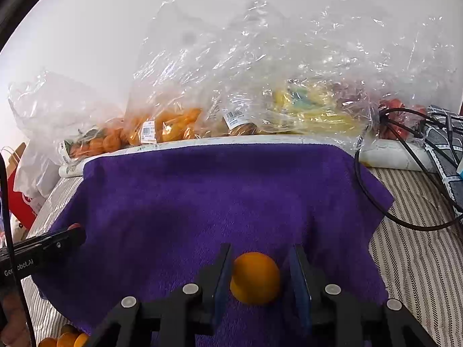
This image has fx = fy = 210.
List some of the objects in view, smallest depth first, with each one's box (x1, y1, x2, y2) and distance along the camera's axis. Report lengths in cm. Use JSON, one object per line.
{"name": "orange fruit", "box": [230, 252, 280, 305], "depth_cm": 11.6}
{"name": "orange fruit", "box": [183, 123, 195, 139], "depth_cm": 26.8}
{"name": "orange fruit", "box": [161, 122, 186, 143], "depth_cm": 27.2}
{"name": "orange fruit", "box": [182, 108, 202, 123], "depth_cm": 28.5}
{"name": "orange fruit", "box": [87, 137, 104, 156], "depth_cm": 30.4}
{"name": "orange fruit", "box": [127, 129, 141, 146], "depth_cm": 31.3}
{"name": "orange fruit", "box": [103, 132, 121, 152], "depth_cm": 31.6}

